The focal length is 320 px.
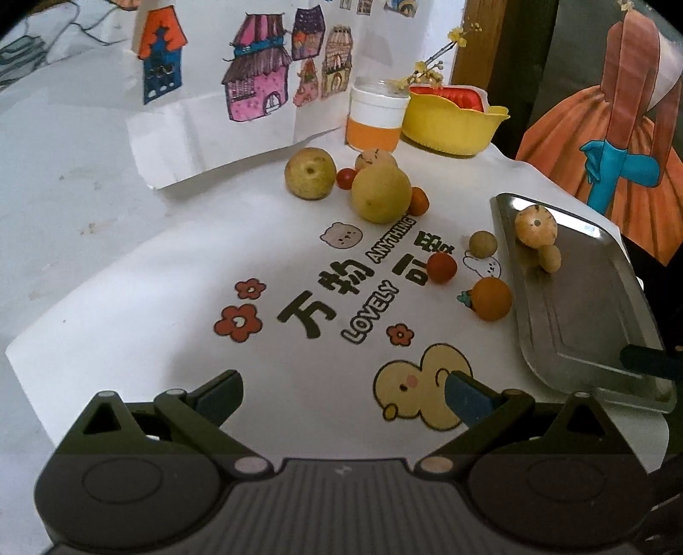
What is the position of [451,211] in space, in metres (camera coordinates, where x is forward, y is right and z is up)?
(0.339, 0.123, 0.097)

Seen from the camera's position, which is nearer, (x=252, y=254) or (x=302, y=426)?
(x=302, y=426)

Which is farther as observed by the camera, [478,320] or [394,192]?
[394,192]

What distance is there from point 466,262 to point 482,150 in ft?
1.031

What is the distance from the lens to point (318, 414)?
162 millimetres

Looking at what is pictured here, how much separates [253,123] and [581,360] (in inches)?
14.58

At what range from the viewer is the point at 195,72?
0.627 ft

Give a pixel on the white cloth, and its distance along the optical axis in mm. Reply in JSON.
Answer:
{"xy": [128, 265], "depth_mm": 215}

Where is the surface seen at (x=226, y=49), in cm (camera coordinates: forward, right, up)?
(19.6, -10.0, 21.2)

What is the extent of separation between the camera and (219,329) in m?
0.191

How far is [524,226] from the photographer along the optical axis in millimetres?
295

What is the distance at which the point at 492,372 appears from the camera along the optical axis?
19.3 centimetres

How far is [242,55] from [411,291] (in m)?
0.257

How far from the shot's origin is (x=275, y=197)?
1.004 feet

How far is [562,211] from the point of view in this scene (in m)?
0.359

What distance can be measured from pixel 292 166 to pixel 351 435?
0.238 m

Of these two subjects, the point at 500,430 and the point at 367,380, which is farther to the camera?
the point at 367,380

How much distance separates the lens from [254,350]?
185mm
